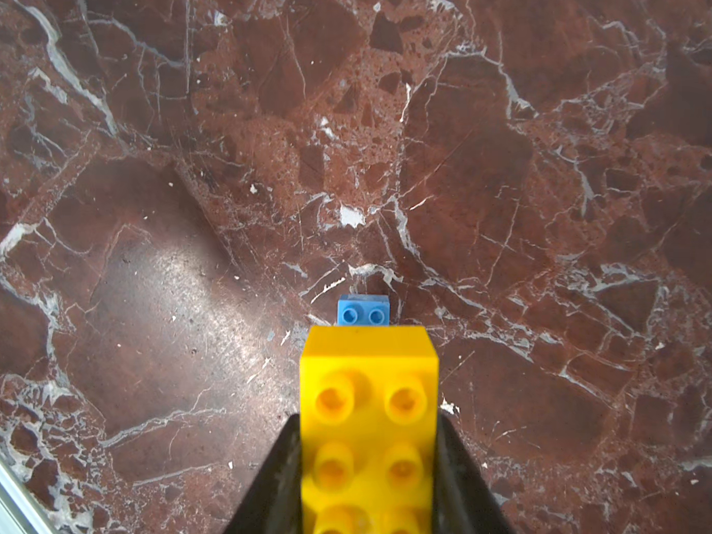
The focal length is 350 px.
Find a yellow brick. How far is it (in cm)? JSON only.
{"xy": [367, 368], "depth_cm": 8.0}
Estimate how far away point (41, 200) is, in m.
0.28
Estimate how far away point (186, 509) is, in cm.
28.0
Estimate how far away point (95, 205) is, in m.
0.27
